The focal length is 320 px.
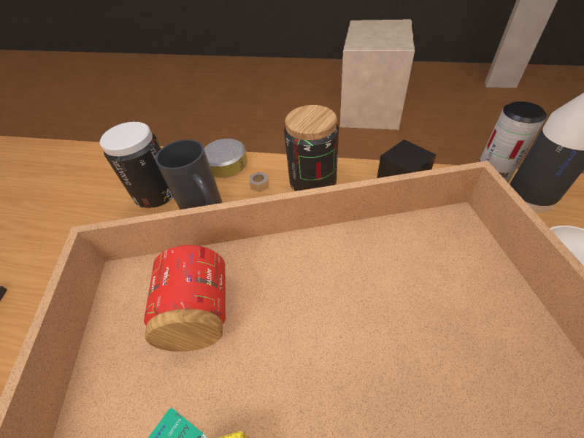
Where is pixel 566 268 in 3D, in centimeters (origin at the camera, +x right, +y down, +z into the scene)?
(30.2, 5.4, 34.7)

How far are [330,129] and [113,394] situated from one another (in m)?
0.429

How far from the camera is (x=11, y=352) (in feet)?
1.319

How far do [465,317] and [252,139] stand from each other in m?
1.877

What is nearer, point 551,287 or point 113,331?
point 551,287

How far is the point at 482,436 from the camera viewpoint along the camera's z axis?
12.06 inches

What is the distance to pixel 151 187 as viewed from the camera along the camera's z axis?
0.521 metres

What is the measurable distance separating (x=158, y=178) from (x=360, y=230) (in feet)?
1.111

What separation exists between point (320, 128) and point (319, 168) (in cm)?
6.5

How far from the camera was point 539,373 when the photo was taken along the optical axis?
0.339 meters

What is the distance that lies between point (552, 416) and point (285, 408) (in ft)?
0.877

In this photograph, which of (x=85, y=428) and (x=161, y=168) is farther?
(x=161, y=168)

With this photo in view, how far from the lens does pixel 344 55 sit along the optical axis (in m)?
1.755

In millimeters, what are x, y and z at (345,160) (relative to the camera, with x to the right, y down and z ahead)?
(103, -111, 604)

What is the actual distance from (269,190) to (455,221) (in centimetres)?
30.8

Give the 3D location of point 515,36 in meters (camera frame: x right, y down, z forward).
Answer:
(1.434, -1.176, 2.027)

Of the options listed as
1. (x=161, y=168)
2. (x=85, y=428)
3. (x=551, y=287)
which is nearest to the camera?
(x=85, y=428)

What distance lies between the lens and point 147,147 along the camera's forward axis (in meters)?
0.487

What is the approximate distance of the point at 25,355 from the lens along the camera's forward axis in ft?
1.054

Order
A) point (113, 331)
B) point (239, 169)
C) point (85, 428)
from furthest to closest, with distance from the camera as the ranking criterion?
point (239, 169)
point (113, 331)
point (85, 428)

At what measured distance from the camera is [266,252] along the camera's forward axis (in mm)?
472

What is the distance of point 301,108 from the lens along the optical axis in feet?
1.620
